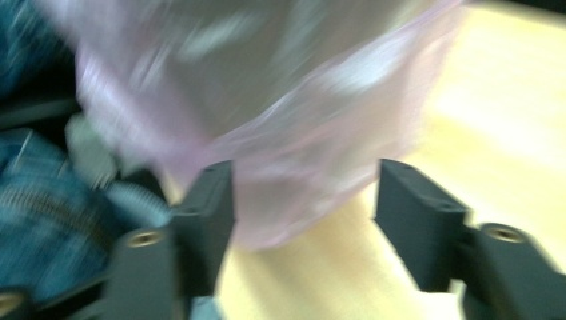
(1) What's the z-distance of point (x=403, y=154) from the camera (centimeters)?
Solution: Around 26.7 cm
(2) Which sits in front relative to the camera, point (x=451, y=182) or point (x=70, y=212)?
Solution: Point (x=70, y=212)
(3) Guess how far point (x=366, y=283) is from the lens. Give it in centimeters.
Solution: Around 20.1 cm
